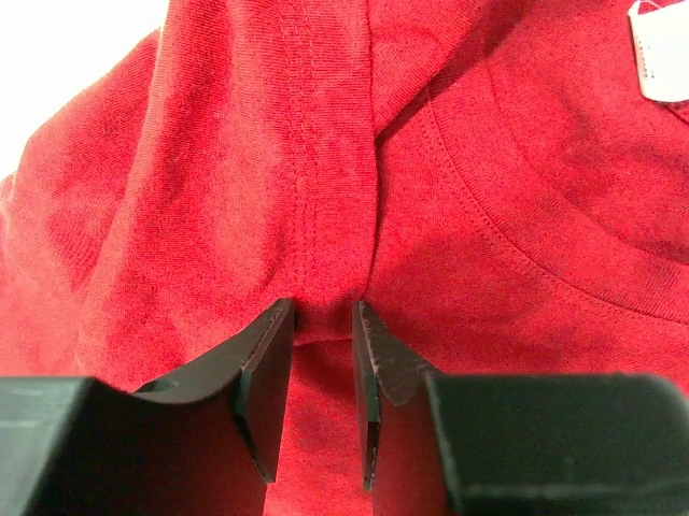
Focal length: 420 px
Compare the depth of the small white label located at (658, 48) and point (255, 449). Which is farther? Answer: The small white label located at (658, 48)
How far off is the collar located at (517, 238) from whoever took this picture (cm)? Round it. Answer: ~13 cm
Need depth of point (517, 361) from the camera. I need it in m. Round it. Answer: ~0.14 m
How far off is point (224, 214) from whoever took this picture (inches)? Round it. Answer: ~6 in
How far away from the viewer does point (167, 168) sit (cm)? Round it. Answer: ~14 cm
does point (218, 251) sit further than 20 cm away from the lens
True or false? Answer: False
